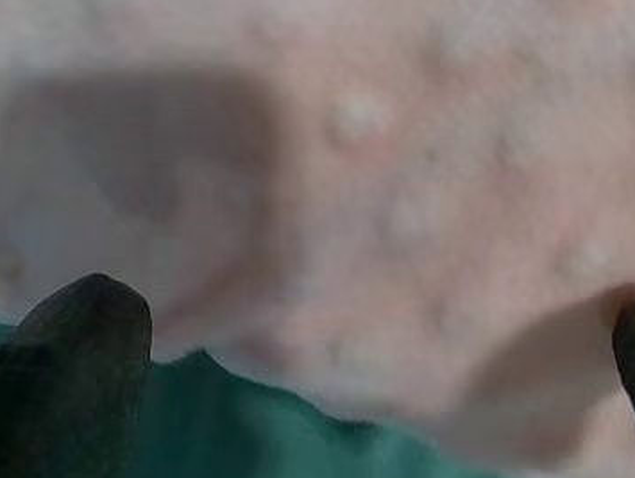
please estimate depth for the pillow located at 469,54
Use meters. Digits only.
0.090
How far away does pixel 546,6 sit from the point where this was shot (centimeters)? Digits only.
8.8
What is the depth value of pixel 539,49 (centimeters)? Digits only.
8.9
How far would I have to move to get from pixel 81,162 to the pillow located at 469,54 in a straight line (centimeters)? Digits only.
6.3
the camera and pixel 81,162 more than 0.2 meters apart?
no
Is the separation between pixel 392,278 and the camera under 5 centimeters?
no
